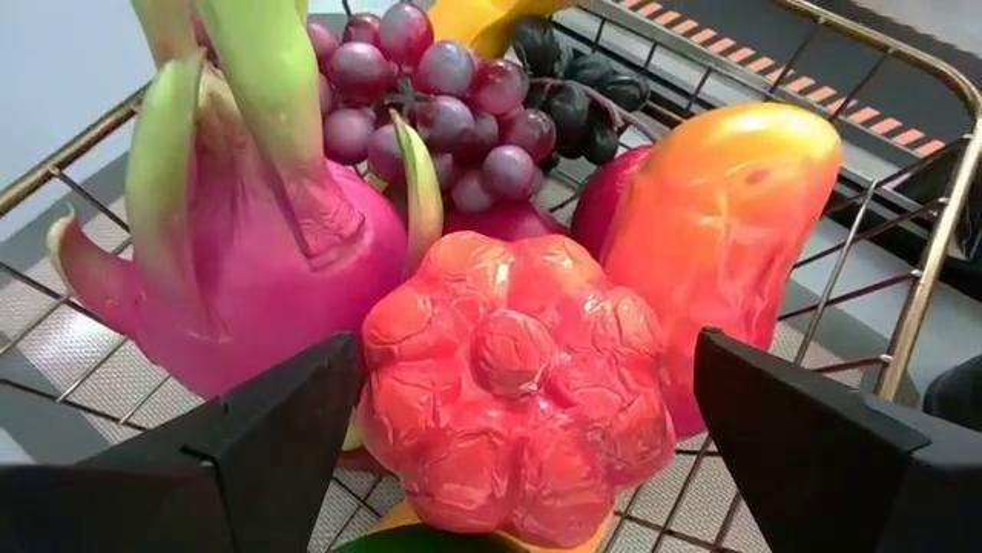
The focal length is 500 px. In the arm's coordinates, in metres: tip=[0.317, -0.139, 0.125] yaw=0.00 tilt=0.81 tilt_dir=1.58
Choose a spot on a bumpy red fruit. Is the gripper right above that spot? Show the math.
Bumpy red fruit: pixel (514, 386)
Going straight down, the gripper lands at: (536, 357)
Error right in the image ≈ -0.005 m
Error up in the image ≈ -0.007 m
Image right, in the arm's axes = (cos(yaw), sin(yaw)) = (cos(0.00), sin(0.00)) = (1.000, 0.000)
Image up, in the arm's axes = (-sin(yaw), cos(yaw)) = (0.000, 1.000)
Move = error right * image right + error up * image up = -0.005 * (1.000, 0.000) + (-0.007) * (0.000, 1.000) = (-0.005, -0.007) m
New position = tip + move = (0.317, -0.139) + (-0.005, -0.007) = (0.312, -0.146) m
Distance to move = sqrt((-0.005)^2 + (-0.007)^2) = 0.009 m
Lined up (within 0.02 m)? 0.009 < 0.02, so yes
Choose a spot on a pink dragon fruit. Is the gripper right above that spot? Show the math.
Pink dragon fruit: pixel (232, 261)
Going straight down, the gripper lands at: (536, 357)
Error right in the image ≈ -0.073 m
Error up in the image ≈ 0.024 m
Image right, in the arm's axes = (cos(yaw), sin(yaw)) = (cos(0.00), sin(0.00)) = (1.000, 0.000)
Image up, in the arm's axes = (-sin(yaw), cos(yaw)) = (0.000, 1.000)
Move = error right * image right + error up * image up = -0.073 * (1.000, 0.000) + 0.024 * (0.000, 1.000) = (-0.073, 0.024) m
New position = tip + move = (0.317, -0.139) + (-0.073, 0.024) = (0.244, -0.115) m
Distance to move = sqrt((-0.073)^2 + 0.024^2) = 0.077 m
Lined up (within 0.02 m)? 0.077 >= 0.02, so no
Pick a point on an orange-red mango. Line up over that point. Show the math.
Orange-red mango: pixel (721, 231)
Going straight down, the gripper lands at: (536, 357)
Error right in the image ≈ 0.048 m
Error up in the image ≈ 0.033 m
Image right, in the arm's axes = (cos(yaw), sin(yaw)) = (cos(0.00), sin(0.00)) = (1.000, 0.000)
Image up, in the arm's axes = (-sin(yaw), cos(yaw)) = (0.000, 1.000)
Move = error right * image right + error up * image up = 0.048 * (1.000, 0.000) + 0.033 * (0.000, 1.000) = (0.048, 0.033) m
New position = tip + move = (0.317, -0.139) + (0.048, 0.033) = (0.365, -0.106) m
Distance to move = sqrt(0.048^2 + 0.033^2) = 0.058 m
Lined up already (within 0.02 m)? 0.058 >= 0.02, so no
